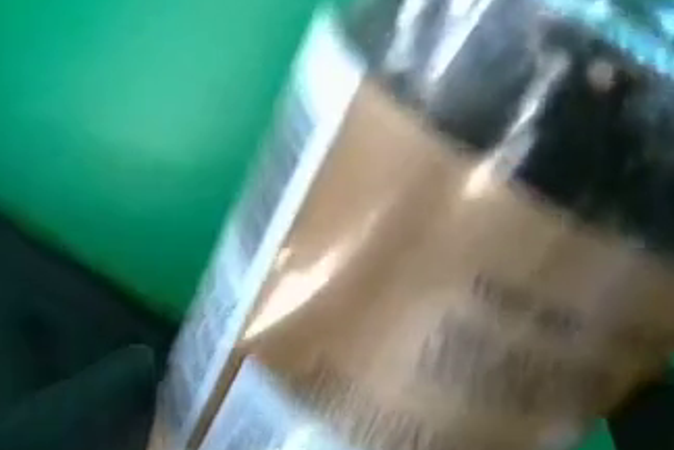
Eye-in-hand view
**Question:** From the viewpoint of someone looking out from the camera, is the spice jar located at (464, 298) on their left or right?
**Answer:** Right.

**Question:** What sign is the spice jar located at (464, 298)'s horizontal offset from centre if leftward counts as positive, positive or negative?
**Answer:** Negative.

